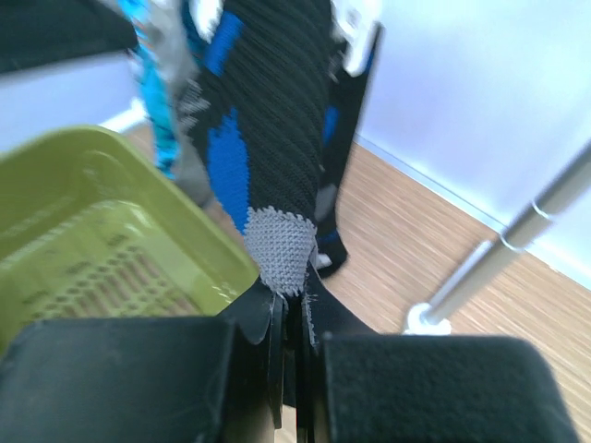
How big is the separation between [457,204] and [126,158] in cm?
54.4

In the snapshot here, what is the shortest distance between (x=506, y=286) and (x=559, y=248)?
125mm

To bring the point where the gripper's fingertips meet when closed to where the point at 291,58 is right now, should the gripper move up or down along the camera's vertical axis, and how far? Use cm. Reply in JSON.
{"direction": "up", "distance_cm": 7.0}

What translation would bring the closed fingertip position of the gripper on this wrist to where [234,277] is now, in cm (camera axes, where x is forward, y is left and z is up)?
(27.9, 7.2, -4.9)

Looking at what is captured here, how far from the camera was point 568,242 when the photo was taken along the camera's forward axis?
58.2 cm

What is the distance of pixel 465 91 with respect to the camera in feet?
1.77

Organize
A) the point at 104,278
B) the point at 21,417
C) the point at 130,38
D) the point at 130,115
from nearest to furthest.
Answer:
the point at 21,417
the point at 130,38
the point at 104,278
the point at 130,115

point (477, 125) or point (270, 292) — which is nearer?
point (270, 292)

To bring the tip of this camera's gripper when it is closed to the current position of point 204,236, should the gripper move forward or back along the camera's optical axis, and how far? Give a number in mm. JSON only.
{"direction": "forward", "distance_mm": 276}

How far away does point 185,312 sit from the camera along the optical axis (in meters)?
0.49

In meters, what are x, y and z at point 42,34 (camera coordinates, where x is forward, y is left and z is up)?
(0.122, 0.087, 0.064)

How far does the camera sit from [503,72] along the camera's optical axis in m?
0.49

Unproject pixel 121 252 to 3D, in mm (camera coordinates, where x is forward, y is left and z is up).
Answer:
(534, 260, -47)

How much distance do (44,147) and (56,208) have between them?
10.4cm

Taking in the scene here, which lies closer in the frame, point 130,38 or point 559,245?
point 130,38

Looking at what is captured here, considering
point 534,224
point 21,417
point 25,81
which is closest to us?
point 21,417

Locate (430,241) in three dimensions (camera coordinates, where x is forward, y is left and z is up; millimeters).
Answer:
(601, -223, -34)

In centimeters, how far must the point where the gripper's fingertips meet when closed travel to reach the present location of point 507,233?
23.7

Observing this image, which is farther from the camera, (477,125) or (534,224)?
(477,125)

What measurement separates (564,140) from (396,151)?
276mm

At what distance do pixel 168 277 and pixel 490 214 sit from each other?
55.1 cm

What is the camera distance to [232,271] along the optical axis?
42.3 cm

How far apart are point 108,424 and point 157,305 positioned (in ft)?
1.67

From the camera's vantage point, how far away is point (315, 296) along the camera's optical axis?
9.7 cm

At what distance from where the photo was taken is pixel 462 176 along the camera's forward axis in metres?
0.64

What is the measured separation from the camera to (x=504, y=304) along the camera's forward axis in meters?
0.55

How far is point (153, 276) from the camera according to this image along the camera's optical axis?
20.40 inches
